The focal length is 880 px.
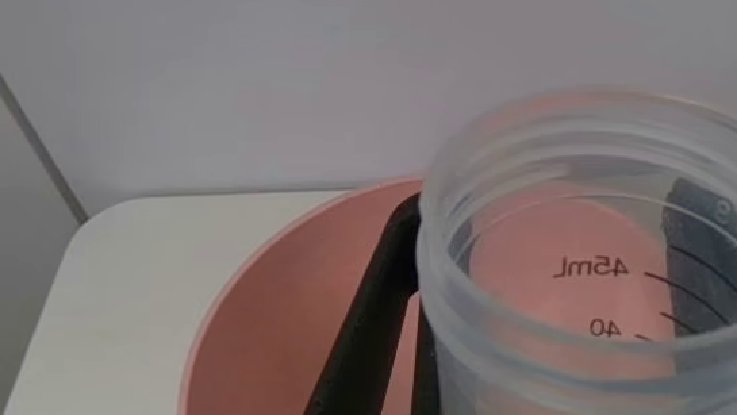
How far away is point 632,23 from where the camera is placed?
0.310m

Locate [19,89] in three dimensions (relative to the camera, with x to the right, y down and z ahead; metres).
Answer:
(-0.132, -0.045, 0.358)

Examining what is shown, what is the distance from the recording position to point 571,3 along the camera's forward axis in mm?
307

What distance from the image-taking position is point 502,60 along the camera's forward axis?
0.329m

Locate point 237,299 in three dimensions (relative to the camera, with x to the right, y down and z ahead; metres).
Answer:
(-0.038, 0.028, 0.272)

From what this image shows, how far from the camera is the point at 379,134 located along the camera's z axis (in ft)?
1.190

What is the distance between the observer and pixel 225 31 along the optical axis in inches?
12.98

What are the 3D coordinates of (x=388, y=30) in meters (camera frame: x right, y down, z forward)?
(0.009, -0.064, 0.322)

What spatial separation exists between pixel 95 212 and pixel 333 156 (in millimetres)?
118

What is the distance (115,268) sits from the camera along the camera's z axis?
1.269ft

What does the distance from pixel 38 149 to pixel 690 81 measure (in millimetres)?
268

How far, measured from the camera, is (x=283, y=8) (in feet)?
1.046

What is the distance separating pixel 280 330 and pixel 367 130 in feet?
0.350

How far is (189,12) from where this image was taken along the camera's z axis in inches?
12.73

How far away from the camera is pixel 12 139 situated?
1.250 feet

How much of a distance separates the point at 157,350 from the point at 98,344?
25 millimetres

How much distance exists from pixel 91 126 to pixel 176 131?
3.4 centimetres
